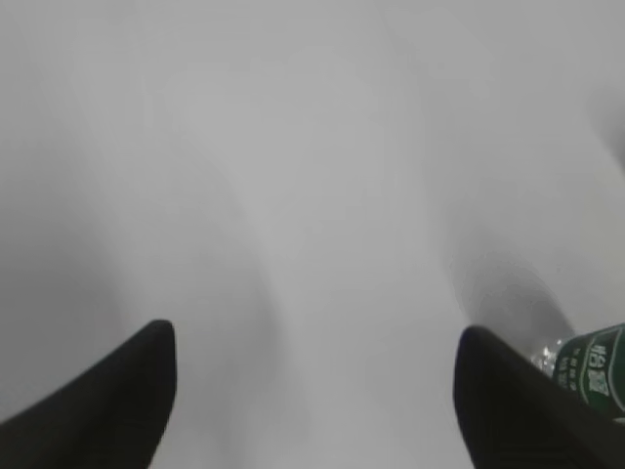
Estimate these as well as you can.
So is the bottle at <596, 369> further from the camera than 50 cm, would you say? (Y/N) N.
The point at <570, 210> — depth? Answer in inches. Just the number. 13.0
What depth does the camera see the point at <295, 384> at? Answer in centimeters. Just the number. 23.6
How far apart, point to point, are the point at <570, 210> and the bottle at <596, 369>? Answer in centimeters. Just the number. 13.7
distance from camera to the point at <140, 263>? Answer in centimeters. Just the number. 24.8
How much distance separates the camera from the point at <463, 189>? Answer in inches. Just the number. 12.6
